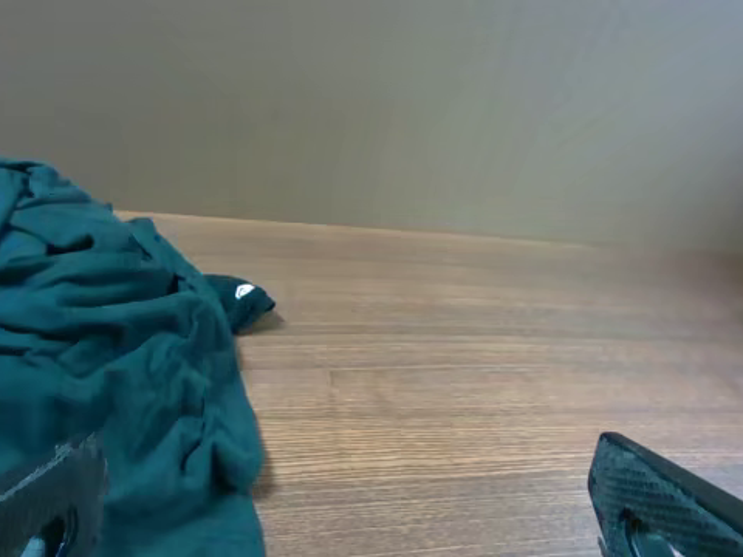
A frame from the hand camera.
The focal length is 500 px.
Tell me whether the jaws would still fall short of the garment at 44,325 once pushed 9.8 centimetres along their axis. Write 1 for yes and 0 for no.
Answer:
1
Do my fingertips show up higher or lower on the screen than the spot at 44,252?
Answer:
lower
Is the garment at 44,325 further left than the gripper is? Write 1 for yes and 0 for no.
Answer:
1
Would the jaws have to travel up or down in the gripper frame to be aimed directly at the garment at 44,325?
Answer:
down
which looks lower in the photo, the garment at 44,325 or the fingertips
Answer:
the fingertips
